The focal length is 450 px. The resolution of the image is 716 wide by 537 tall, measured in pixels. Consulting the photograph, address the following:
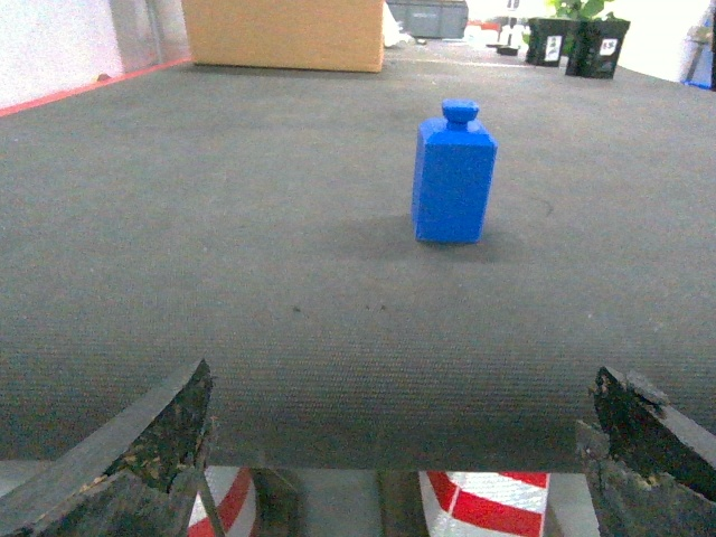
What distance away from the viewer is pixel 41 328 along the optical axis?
0.234 metres

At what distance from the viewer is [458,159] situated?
0.939 ft

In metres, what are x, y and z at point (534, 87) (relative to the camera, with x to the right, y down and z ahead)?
(0.357, -0.418, 0.977)

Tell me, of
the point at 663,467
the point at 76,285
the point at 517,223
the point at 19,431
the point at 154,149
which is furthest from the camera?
the point at 154,149

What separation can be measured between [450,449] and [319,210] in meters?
0.210

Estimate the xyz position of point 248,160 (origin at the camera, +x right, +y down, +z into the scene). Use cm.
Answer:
(-12.3, -12.3, 46.4)

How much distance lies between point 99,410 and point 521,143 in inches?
20.61

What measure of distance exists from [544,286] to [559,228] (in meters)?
0.092

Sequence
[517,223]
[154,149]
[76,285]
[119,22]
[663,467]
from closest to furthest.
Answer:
1. [663,467]
2. [76,285]
3. [517,223]
4. [154,149]
5. [119,22]

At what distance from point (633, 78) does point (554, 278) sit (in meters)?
1.181

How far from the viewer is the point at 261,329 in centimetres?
23.6

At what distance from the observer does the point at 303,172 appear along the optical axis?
0.438 metres

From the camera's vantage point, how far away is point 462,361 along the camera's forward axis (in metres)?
0.227

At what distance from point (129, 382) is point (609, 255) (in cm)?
30.2

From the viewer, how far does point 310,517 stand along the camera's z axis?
0.981 meters

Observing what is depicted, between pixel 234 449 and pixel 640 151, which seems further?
pixel 640 151

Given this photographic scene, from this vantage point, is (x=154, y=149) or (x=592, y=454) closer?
(x=592, y=454)

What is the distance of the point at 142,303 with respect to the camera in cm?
25.0

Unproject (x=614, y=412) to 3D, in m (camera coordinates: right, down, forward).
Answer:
(0.050, 0.027, 0.092)

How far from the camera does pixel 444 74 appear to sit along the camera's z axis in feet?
3.653

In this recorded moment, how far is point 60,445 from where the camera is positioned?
21.5cm

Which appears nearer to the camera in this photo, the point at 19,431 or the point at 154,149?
the point at 19,431

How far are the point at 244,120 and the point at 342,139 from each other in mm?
165
